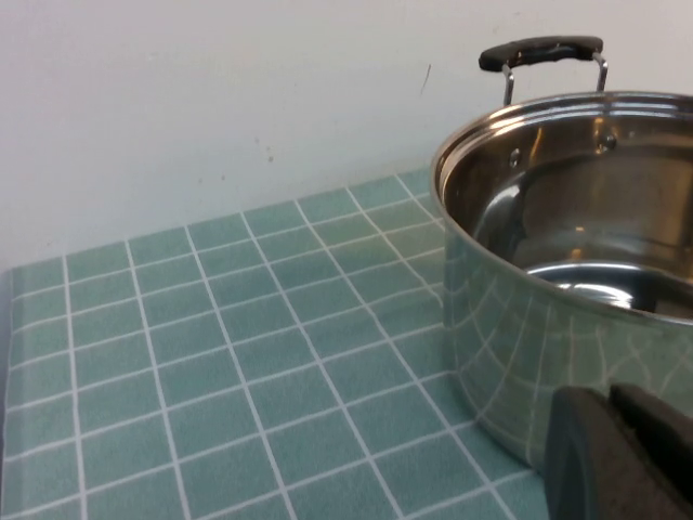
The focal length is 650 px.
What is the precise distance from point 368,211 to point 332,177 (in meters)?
0.06

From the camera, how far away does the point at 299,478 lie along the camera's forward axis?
36.3cm

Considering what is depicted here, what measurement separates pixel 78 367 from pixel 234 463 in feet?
0.47

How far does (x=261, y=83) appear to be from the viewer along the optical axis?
54.8 cm

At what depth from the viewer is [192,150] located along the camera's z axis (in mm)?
557

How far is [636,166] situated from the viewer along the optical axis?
42.9cm

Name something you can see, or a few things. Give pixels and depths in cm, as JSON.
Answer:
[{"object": "tiles", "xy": [218, 359], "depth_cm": 44.7}]

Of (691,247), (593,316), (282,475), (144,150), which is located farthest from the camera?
(144,150)

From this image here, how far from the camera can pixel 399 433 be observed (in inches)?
15.17

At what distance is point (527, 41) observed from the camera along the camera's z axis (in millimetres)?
431

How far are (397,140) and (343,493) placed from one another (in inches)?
14.75

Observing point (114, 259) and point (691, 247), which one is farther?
point (114, 259)

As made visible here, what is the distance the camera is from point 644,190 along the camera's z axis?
0.44 meters

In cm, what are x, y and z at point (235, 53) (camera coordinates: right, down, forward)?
(-8.6, -17.2, 52.5)

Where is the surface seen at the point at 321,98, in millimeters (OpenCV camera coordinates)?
(-19, -150, 576)

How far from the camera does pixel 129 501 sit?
356mm

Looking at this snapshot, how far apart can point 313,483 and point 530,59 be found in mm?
297

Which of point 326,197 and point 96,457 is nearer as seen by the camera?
point 96,457
